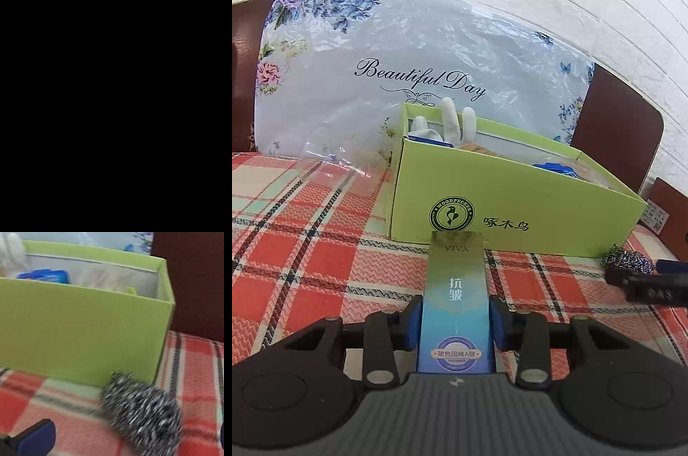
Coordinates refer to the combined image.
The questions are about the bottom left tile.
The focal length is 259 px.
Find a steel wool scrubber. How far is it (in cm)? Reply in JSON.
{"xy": [141, 419], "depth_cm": 16.3}
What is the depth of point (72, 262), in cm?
30.8
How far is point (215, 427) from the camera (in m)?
0.205
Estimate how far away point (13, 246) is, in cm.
28.4
